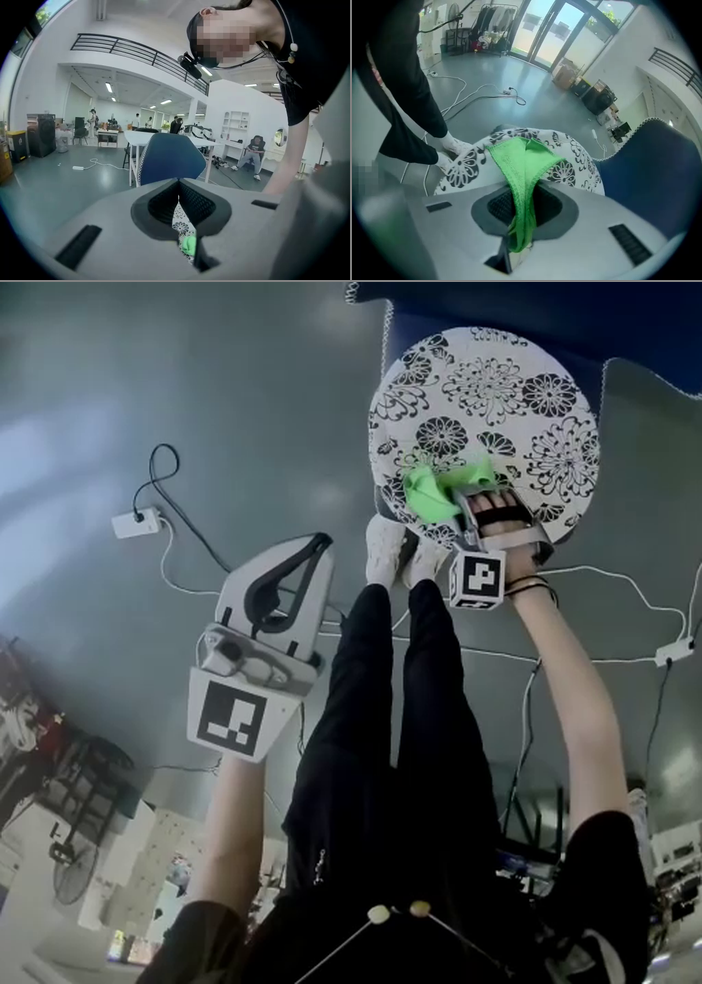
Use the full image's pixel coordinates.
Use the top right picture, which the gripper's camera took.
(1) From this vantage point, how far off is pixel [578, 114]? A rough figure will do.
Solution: Roughly 1.4 m.
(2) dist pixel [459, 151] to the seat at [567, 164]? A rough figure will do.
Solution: Roughly 0.5 m.
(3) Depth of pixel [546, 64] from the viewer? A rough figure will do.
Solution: Roughly 2.1 m.
